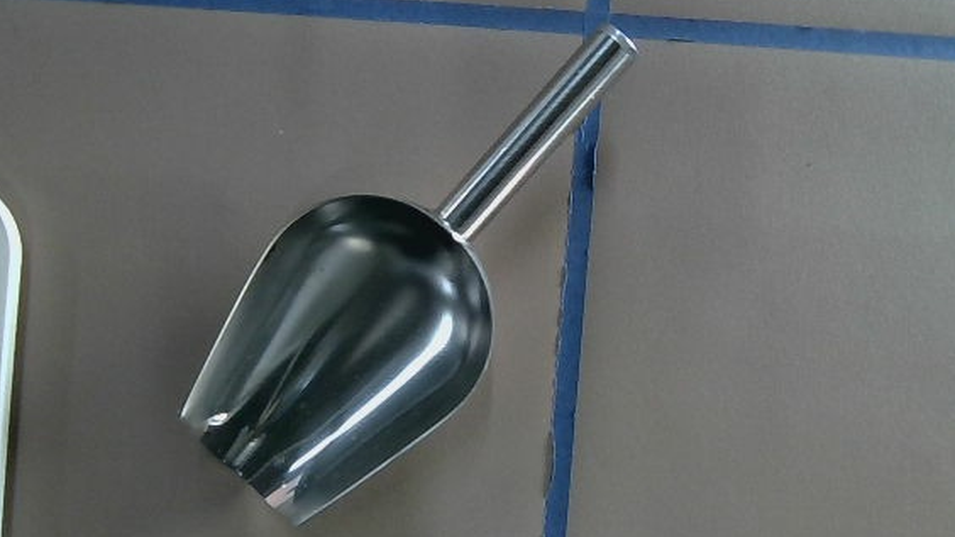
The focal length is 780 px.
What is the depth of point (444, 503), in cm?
34.3
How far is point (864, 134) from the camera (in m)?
0.336
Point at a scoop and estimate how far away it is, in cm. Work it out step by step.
Position in the image: (354, 341)
Edges: (225, 462), (634, 54)
Span in the image = √((634 - 225)² + (462 - 54)²) = 578 px
Actual span ≈ 23.4 cm
Distance = focal length × actual span / span in the image = 780 × 23.4 / 578 = 31.6 cm
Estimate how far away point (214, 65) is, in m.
0.343
